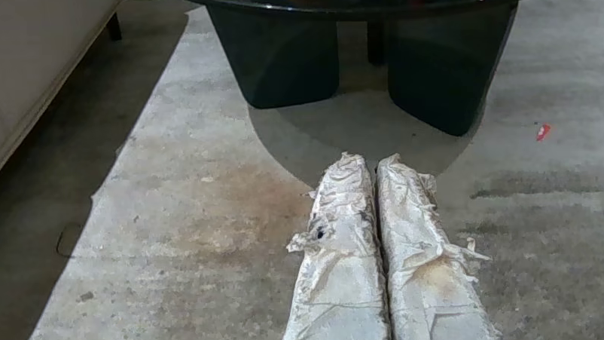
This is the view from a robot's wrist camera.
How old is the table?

The photo can't show how old the table is.

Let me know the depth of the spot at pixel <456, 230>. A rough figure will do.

around 90 cm

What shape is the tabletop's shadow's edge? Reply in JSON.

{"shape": "curved"}

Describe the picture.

Two gripper fingers wrapped in worn, whitish material point toward the dark legs of a table standing on a greyish rug, with part of a pale piece of furniture at the left.

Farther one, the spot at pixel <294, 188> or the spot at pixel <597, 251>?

the spot at pixel <294, 188>

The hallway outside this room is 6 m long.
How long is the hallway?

It's 6 m long.

